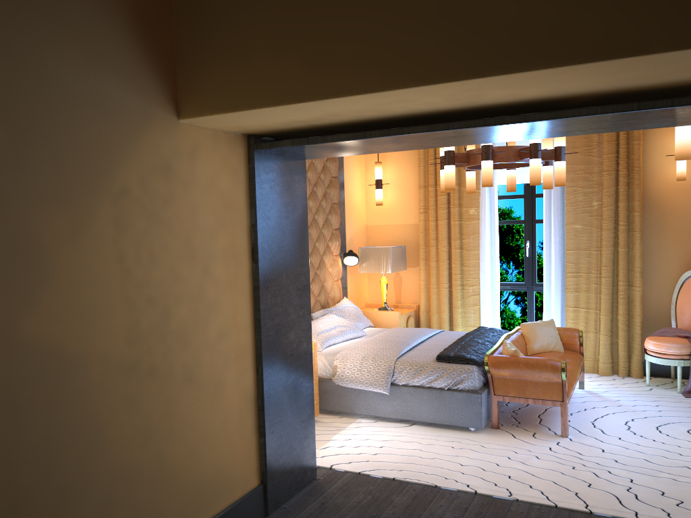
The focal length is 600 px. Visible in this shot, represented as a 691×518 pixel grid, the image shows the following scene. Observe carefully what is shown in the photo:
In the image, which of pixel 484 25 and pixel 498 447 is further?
pixel 498 447

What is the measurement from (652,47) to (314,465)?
10.2ft

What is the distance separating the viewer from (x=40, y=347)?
86.5 inches

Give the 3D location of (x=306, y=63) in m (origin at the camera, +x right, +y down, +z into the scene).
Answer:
(-0.17, -0.88, 2.52)

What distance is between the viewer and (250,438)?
3.38 m

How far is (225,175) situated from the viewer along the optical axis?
3170mm

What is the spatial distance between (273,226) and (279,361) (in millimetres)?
806

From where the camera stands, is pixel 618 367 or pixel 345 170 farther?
pixel 345 170

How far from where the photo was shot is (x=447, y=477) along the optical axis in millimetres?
3932

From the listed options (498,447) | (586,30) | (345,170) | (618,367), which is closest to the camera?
(586,30)

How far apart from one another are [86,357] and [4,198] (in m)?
0.69

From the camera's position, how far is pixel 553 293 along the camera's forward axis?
661cm

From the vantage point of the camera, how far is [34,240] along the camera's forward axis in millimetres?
2172

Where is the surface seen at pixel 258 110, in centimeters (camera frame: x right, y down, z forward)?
(-39, -72, 267)

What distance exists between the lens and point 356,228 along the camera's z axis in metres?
7.46

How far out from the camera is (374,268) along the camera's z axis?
6.94 meters

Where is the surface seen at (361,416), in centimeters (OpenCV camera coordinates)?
(14, 127, 525)

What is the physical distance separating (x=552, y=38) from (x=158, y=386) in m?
2.17

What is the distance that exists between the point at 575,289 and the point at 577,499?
11.0ft

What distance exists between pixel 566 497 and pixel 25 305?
3122mm

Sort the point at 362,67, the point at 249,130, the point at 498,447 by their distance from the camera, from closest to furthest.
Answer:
the point at 362,67 < the point at 249,130 < the point at 498,447

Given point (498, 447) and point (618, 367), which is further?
point (618, 367)

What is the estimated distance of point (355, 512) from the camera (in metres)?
3.51
